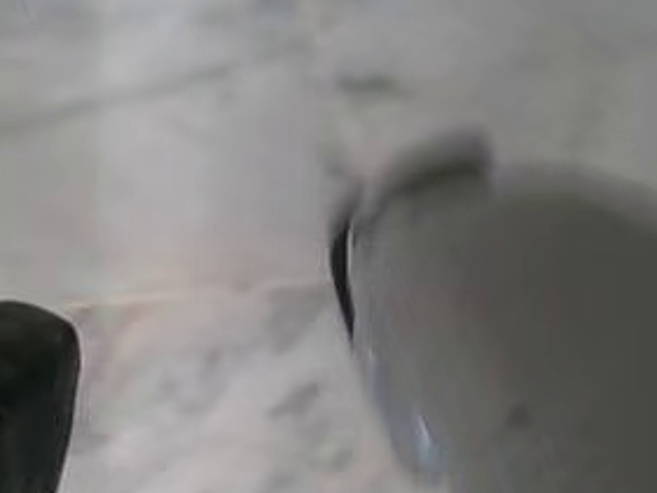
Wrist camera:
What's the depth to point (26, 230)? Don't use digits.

Fifty-nine centimetres.

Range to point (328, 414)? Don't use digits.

Fifty-nine centimetres.

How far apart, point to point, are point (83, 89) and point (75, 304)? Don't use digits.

Thirteen centimetres.

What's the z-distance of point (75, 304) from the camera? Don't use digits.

Fifty-nine centimetres.

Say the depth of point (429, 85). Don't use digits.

Fifty-eight centimetres.

